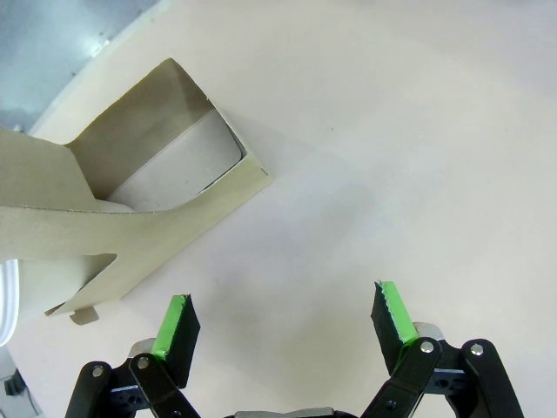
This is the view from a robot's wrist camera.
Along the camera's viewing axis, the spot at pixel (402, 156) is 234 millimetres out.
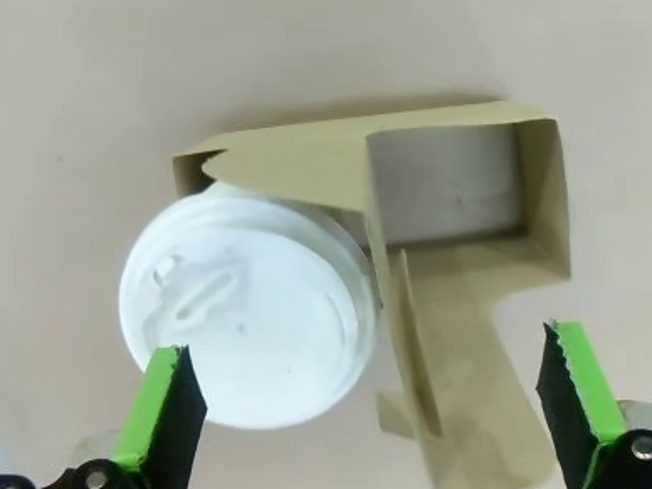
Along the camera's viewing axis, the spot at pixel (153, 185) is 369 millimetres out.
